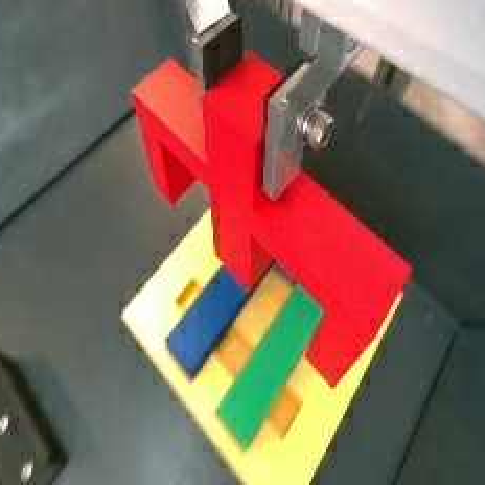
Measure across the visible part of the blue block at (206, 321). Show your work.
Actual span ≈ 3.8 cm
Edge pixels: (191, 310), (222, 333)
Span in pixels = √((222 - 191)² + (333 - 310)²) = 39 px
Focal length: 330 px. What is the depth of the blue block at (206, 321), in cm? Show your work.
Depth = focal length × actual span / span in pixels = 330 × 3.8 / 39 = 32.2 cm
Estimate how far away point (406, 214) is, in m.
0.396
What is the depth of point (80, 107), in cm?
51.8
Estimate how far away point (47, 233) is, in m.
0.469
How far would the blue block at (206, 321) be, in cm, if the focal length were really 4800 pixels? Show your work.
Depth = focal length × actual span / span in pixels = 4800 × 3.8 / 39 = 467.7 cm
